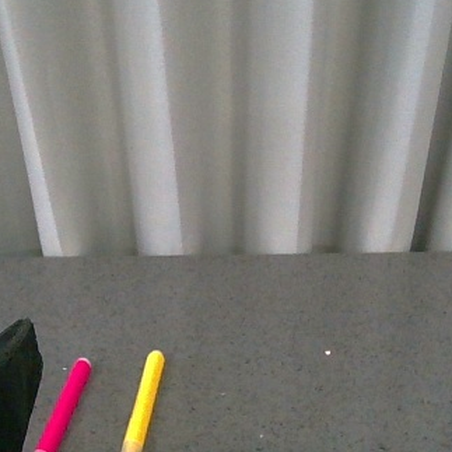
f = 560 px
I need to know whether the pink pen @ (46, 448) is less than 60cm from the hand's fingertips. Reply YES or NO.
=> YES.
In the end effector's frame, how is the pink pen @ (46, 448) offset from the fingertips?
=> 13.1cm to the left, then 28.4cm down, then 19.0cm forward.
